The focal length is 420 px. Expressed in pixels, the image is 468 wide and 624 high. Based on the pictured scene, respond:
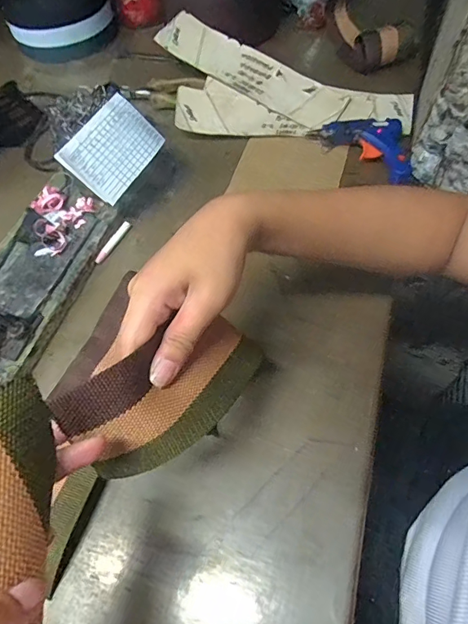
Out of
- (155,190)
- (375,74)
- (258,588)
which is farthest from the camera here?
(375,74)

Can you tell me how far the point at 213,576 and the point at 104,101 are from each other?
456mm

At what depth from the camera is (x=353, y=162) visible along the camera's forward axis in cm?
52.2

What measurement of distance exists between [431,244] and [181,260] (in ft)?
0.679

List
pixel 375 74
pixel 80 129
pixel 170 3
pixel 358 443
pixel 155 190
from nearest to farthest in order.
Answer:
1. pixel 358 443
2. pixel 80 129
3. pixel 155 190
4. pixel 375 74
5. pixel 170 3

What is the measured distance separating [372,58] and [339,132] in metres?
0.192

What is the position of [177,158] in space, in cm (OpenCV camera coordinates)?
(-7.3, -20.2, 54.8)

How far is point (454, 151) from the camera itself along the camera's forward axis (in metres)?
0.436

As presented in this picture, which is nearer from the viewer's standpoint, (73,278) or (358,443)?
(358,443)

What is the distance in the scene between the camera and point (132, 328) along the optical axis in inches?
9.59

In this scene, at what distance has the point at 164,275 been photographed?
249 millimetres

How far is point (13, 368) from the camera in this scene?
0.409 metres

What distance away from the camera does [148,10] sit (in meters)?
0.708

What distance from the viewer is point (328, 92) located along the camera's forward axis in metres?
0.576

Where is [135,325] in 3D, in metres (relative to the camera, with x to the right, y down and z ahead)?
(-0.055, 0.007, 0.244)

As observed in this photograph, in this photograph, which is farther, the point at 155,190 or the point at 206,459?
the point at 155,190

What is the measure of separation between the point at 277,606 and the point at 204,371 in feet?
0.614

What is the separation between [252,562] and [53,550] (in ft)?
0.498

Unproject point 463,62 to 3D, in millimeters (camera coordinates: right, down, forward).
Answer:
(199, -216, 344)

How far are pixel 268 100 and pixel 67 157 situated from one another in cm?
29.9

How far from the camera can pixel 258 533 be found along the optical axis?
0.346 meters

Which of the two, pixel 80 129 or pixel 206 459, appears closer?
pixel 206 459

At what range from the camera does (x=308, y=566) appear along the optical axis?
0.334 meters
